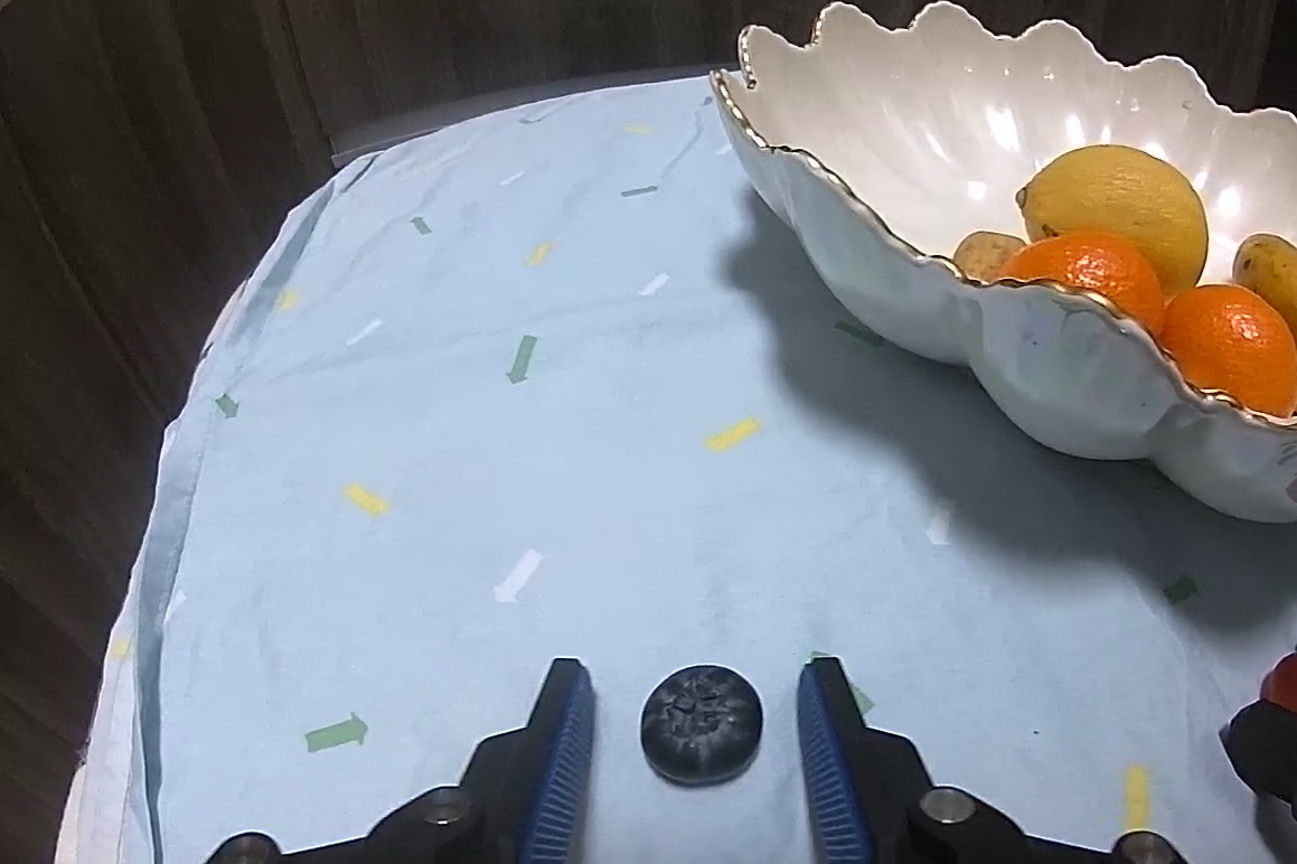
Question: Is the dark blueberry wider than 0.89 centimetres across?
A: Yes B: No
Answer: A

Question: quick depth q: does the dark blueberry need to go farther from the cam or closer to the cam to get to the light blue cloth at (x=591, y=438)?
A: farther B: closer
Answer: A

